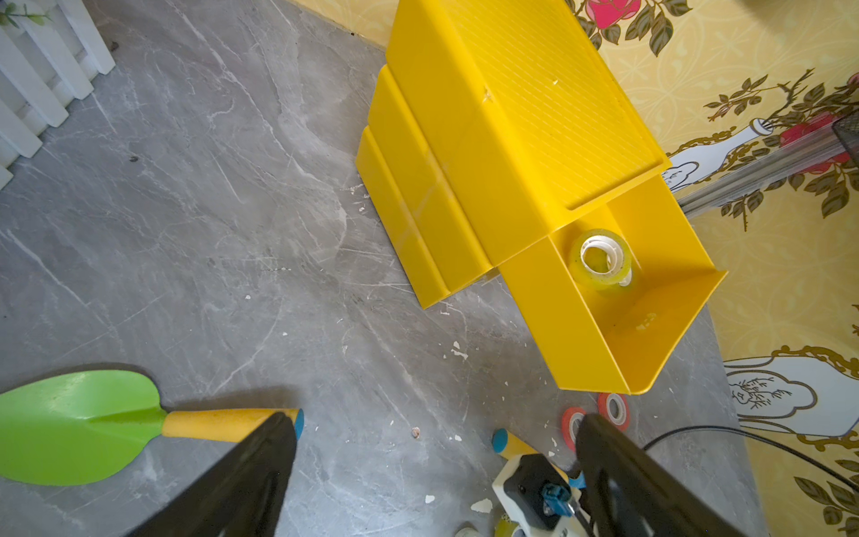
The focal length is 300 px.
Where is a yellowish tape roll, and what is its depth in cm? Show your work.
Position in the image: (601, 254)
Edge pixels: (599, 228), (600, 288)
Apparent size = sqrt((600 - 599)^2 + (288 - 228)^2) = 60 px
True size: about 5.1 cm
Depth = focal length * true size / apparent size = 300 * 5.1 / 60 = 25.5 cm
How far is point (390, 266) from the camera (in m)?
0.38
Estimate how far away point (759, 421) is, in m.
0.59
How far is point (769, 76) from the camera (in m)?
0.52
